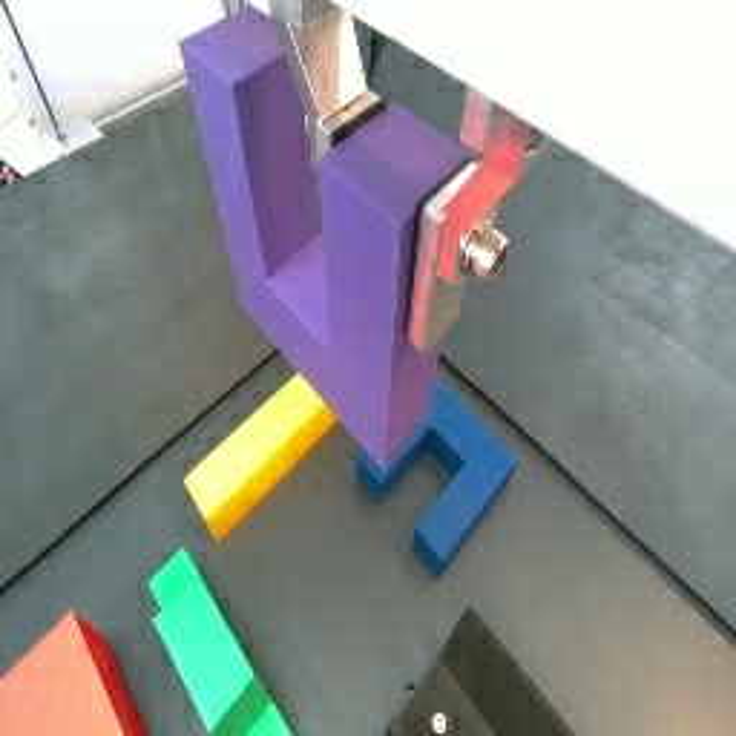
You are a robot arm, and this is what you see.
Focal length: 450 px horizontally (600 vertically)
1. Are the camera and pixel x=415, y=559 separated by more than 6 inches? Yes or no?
yes
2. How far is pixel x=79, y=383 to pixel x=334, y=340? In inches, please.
around 12 inches
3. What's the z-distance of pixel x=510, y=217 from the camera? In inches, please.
around 17 inches
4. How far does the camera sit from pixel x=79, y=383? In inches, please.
around 15 inches
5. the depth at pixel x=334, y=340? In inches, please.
around 7 inches
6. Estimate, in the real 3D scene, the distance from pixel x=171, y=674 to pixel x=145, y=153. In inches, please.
around 13 inches
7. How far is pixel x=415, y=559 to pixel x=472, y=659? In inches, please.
around 3 inches
